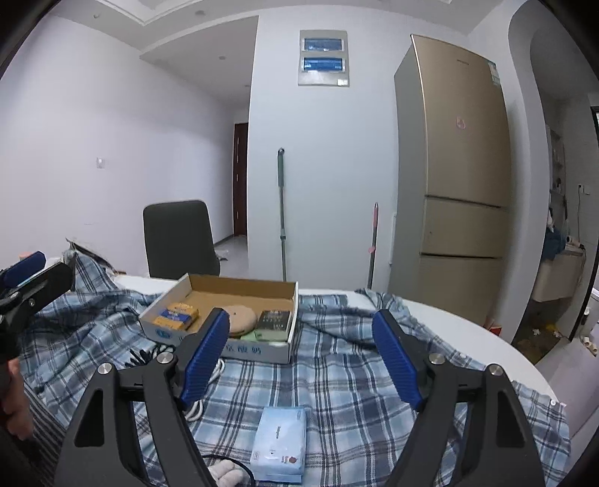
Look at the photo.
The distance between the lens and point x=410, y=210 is 105.7 cm.
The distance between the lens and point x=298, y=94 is 123.3 cm.
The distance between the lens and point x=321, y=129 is 128.1 cm.
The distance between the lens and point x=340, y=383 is 25.1 cm.
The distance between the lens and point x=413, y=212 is 100.9 cm.
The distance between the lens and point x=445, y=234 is 85.4 cm.
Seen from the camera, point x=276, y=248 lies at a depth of 151.4 cm.
